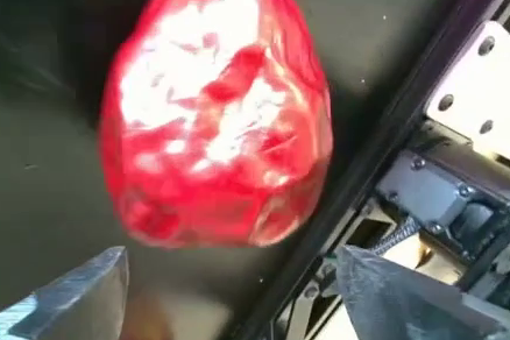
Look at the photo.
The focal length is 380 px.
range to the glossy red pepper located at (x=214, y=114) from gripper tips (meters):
0.042
